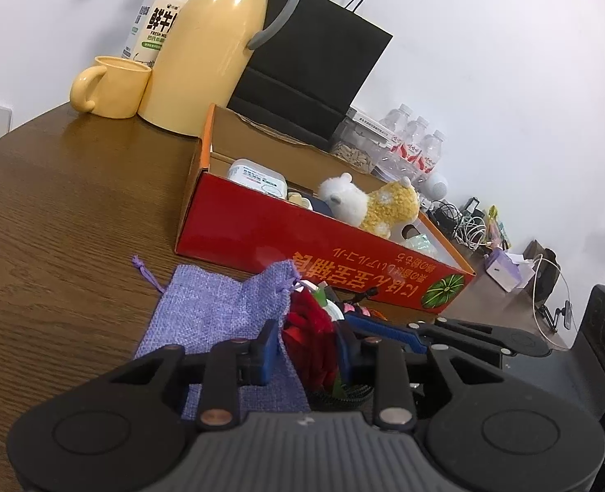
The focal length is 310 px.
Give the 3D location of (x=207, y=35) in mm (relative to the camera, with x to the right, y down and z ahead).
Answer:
(-131, -288, 334)

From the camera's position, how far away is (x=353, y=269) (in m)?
0.266

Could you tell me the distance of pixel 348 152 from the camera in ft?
2.011

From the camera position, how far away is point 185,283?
0.193 meters

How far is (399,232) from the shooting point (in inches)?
18.17

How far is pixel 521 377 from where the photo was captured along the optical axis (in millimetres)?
122

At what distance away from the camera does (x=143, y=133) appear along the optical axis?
1.173ft

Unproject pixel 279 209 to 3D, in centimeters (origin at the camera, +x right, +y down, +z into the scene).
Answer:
(-1.6, -2.5, 21.0)

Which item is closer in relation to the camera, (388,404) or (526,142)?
(388,404)

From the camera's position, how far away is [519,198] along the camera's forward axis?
922 millimetres

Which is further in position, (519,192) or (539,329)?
(519,192)

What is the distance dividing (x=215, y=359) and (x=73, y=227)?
0.177 m

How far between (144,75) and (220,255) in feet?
1.065

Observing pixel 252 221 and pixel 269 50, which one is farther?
pixel 269 50

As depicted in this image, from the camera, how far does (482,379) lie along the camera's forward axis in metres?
0.074

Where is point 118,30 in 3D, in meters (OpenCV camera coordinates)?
(-0.414, -0.484, 0.463)

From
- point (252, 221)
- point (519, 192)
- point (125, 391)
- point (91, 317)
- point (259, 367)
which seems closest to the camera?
point (125, 391)

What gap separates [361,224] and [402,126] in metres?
0.441

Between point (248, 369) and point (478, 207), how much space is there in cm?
104.4

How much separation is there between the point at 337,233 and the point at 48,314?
0.677 ft

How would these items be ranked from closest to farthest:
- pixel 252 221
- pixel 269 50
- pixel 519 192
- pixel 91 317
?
pixel 91 317
pixel 252 221
pixel 269 50
pixel 519 192

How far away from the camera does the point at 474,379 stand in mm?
77

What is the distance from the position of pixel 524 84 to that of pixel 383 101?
0.516 metres
